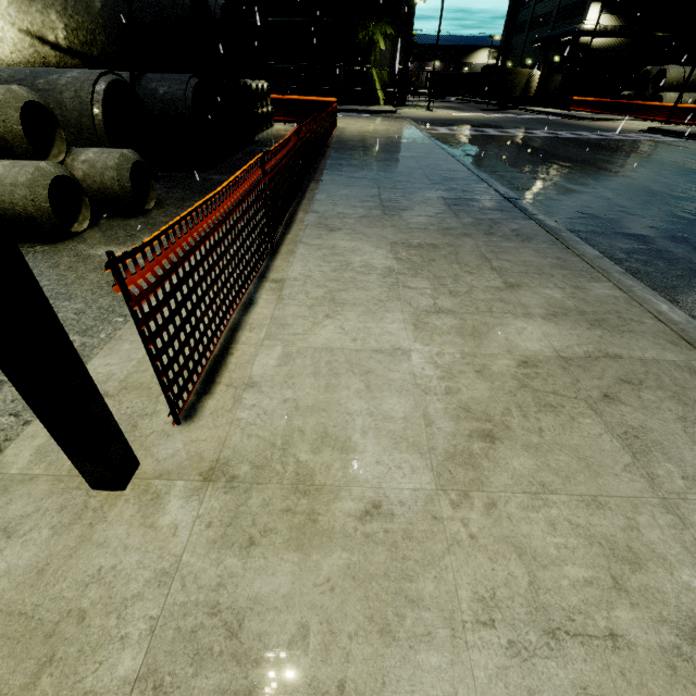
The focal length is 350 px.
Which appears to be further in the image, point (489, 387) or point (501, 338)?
point (501, 338)

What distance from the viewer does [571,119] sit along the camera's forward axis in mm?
29781

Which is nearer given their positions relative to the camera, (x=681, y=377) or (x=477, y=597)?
(x=477, y=597)

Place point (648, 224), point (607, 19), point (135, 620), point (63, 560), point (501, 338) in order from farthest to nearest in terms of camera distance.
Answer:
point (607, 19)
point (648, 224)
point (501, 338)
point (63, 560)
point (135, 620)

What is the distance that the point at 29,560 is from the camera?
5.19ft

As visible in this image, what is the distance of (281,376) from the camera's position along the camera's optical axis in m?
2.61

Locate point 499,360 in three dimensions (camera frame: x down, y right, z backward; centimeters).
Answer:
(10, 124, -283)

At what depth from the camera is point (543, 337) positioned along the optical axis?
311 cm

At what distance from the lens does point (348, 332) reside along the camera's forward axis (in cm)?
310

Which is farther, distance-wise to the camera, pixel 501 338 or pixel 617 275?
pixel 617 275

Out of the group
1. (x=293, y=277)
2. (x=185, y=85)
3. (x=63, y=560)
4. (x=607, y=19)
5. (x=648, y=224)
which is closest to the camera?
(x=63, y=560)

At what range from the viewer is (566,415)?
2371 millimetres

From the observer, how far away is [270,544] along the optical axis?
167cm

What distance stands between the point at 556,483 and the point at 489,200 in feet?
20.6

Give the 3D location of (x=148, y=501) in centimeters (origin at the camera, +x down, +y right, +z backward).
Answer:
(80, -104, -182)

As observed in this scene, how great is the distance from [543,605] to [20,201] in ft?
21.5

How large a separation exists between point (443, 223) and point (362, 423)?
4413 millimetres

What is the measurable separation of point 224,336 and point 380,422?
61.9 inches

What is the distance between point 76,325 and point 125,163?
360 cm

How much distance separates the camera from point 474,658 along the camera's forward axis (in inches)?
53.2

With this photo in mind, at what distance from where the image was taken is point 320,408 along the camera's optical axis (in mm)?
2365

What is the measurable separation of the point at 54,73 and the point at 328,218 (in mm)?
5616

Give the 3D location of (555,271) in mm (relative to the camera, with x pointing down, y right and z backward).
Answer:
(-936, 2530, -4250)
